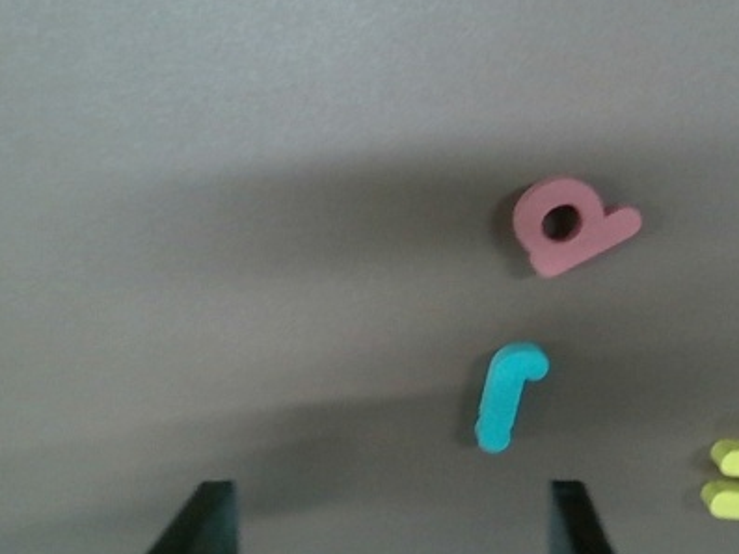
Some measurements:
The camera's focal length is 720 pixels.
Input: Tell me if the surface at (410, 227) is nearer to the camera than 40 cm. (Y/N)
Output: Y
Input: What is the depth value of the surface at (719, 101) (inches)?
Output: Maybe 7.6 in.
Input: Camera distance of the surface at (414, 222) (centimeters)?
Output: Around 20.2 cm.
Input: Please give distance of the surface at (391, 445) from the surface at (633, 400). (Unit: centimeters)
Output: Somewhere around 7.5 cm.
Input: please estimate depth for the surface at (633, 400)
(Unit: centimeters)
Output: Its depth is about 21.6 cm.
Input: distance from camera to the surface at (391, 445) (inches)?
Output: The depth is 8.7 in.
